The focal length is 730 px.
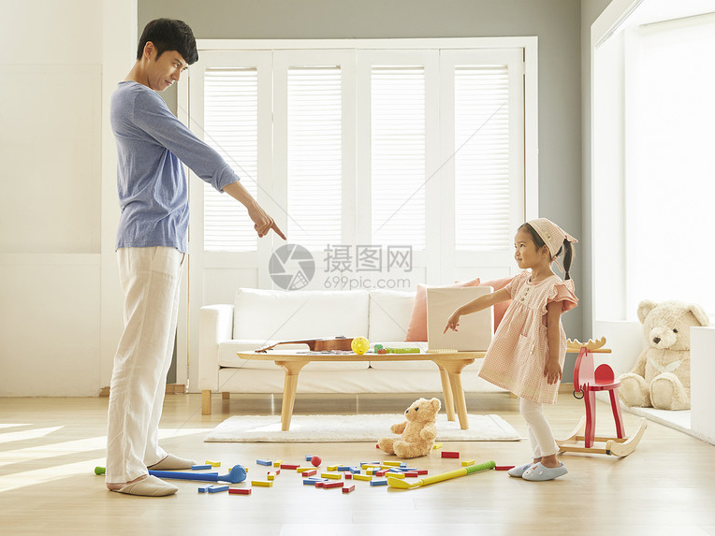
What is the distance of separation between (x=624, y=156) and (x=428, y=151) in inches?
48.5

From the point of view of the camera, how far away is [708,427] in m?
3.05

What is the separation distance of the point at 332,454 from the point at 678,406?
2.06m

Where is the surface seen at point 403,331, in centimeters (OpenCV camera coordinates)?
(28, 39, 445)

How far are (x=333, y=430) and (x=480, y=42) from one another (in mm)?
2900

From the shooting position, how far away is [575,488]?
228cm

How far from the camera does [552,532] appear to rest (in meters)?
1.82

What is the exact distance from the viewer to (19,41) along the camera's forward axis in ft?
15.7

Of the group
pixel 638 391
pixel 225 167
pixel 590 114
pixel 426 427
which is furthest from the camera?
pixel 590 114

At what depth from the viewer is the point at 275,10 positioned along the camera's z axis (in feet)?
16.2

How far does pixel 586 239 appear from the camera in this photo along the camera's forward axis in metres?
4.82

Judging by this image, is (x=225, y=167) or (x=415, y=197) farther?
(x=415, y=197)

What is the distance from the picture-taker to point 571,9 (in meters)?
4.94

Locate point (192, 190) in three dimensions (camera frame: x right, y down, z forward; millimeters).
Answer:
(-1106, -520, 4890)

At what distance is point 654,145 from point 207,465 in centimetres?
348

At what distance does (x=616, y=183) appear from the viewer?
15.2 ft

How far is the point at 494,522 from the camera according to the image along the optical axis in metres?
1.91

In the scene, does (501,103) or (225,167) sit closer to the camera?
(225,167)

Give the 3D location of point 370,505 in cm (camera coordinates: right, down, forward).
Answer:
(4, 67, 207)

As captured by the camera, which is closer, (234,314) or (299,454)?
(299,454)

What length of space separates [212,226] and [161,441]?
210 centimetres

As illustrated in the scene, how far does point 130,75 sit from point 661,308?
3091mm

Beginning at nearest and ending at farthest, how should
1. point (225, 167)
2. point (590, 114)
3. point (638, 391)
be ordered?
point (225, 167) < point (638, 391) < point (590, 114)
